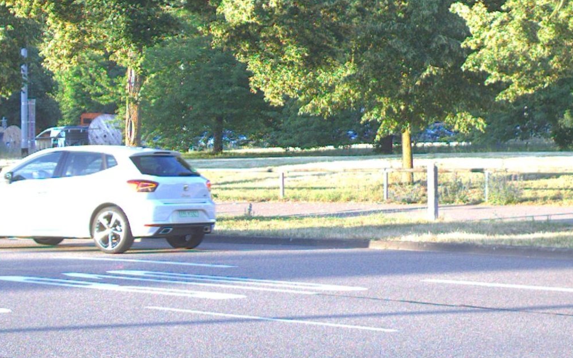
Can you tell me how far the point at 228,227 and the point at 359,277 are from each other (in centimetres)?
478

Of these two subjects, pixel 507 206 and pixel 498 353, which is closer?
pixel 498 353

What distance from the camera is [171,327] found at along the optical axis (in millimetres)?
15638

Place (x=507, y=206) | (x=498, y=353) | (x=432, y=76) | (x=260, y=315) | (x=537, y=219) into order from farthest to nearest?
(x=432, y=76)
(x=507, y=206)
(x=537, y=219)
(x=260, y=315)
(x=498, y=353)

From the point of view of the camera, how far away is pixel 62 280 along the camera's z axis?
20988 mm

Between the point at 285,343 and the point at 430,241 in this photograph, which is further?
the point at 430,241

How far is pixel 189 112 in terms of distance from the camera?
7936 cm

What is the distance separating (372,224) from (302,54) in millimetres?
3968

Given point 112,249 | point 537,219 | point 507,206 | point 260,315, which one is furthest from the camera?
point 507,206

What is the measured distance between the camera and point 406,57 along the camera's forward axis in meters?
38.2

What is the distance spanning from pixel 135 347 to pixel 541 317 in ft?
14.5

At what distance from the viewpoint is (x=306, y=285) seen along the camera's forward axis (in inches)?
805

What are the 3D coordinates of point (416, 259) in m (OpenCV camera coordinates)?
(1.63, 1.00, 24.69)

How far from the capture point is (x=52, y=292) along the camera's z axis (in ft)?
63.1

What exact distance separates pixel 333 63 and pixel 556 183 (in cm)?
799

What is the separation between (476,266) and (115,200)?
5.32 m

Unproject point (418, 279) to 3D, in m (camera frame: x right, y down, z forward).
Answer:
(1.43, 1.08, 21.38)

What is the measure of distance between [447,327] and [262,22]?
16873 millimetres

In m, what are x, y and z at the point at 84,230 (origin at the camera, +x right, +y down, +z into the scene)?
(-2.71, 0.69, 26.55)

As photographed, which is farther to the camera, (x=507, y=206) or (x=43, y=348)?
(x=507, y=206)

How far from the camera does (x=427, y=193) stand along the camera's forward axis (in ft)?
124

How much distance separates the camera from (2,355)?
13592 mm

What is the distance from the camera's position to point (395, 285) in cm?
2052
